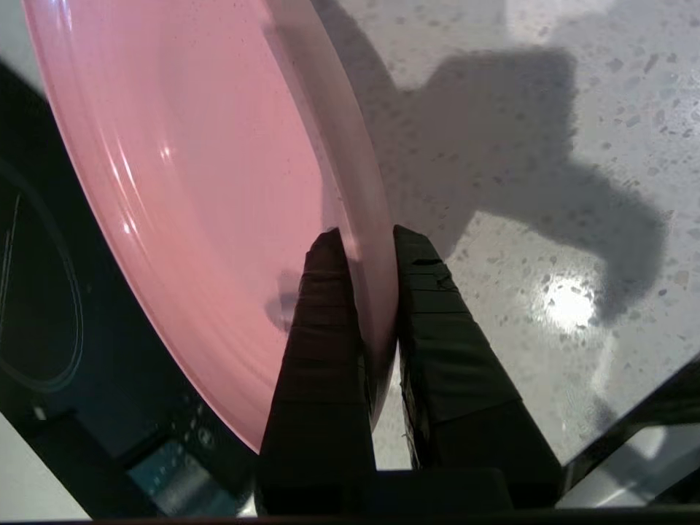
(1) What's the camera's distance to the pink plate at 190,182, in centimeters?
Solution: 17.8 centimeters
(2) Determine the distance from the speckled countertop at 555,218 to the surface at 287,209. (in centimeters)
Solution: 9.4 centimeters
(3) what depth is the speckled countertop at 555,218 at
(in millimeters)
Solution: 170 millimeters
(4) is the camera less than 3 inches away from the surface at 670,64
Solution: no
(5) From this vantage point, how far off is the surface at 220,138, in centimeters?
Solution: 16.2 centimeters
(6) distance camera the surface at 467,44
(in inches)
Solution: 6.5 inches
